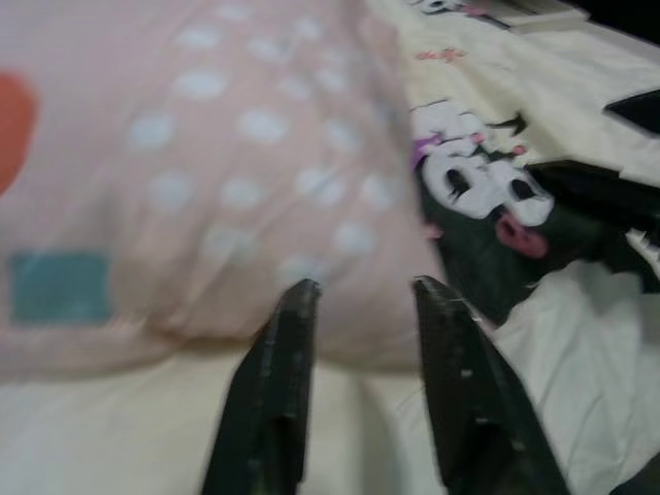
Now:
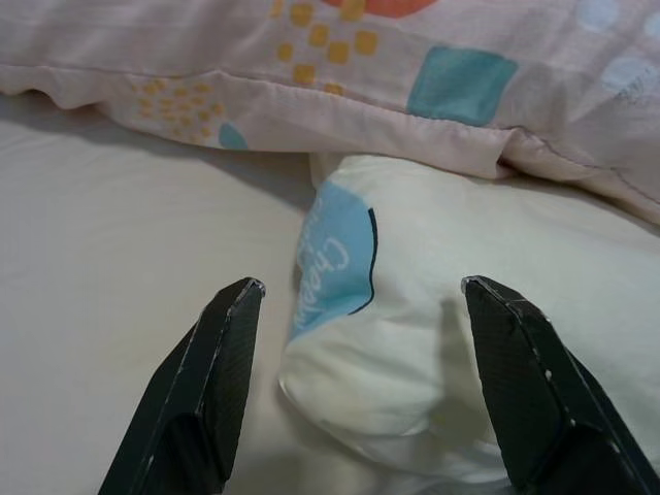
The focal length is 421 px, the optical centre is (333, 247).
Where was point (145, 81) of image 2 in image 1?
out of view
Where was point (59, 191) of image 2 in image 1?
out of view
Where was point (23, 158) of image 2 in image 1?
out of view
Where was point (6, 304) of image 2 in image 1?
out of view
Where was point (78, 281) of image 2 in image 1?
out of view
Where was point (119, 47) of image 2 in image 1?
out of view
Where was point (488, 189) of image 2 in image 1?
[127, 382]
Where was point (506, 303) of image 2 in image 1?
on the gripper
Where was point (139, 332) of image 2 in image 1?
out of view
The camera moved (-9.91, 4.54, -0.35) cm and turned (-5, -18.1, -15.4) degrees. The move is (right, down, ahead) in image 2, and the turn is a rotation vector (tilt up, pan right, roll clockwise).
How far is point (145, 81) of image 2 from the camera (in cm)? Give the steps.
Same point in image 1: out of view, so can't triangulate
Depth by eye ≈ 23.4 cm
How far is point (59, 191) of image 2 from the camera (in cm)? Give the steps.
Same point in image 1: out of view, so can't triangulate
Depth by eye ≈ 28.7 cm
